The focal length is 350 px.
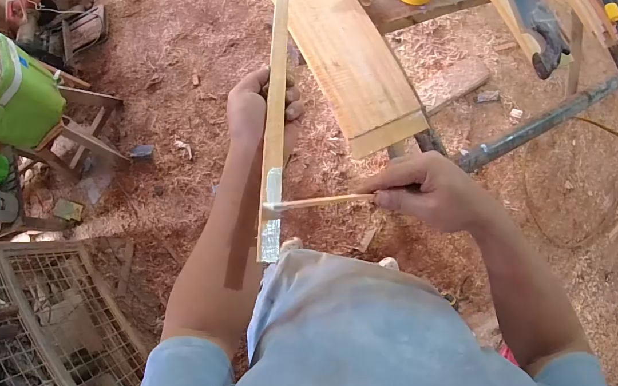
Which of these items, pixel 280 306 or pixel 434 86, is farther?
pixel 434 86

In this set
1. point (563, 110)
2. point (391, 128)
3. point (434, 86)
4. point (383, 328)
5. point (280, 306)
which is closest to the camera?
point (383, 328)

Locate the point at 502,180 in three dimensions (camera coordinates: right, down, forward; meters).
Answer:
(0.880, -0.057, 1.428)

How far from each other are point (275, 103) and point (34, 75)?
906 millimetres

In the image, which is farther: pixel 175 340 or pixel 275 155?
pixel 275 155

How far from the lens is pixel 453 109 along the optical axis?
1418mm

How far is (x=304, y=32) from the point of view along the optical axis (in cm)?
61.5

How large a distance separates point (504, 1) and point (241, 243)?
0.764 metres

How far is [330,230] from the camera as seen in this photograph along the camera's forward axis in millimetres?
1415

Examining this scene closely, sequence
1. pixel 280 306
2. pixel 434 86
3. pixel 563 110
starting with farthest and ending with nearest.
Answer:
pixel 434 86
pixel 563 110
pixel 280 306

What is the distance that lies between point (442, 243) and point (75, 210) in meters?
1.657

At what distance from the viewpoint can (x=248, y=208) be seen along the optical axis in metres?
0.390

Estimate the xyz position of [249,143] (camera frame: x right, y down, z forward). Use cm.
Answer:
(-6.6, -5.5, 38.7)

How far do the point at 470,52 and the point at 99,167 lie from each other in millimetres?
1794

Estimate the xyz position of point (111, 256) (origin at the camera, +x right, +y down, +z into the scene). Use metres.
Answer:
(-0.844, 0.278, 1.325)

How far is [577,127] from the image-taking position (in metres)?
1.504

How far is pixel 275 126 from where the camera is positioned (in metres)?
0.394

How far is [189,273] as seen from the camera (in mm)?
370

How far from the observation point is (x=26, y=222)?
102.1 centimetres

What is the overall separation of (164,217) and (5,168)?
0.719 meters

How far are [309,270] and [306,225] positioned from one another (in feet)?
2.804

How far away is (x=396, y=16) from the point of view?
25.00 inches
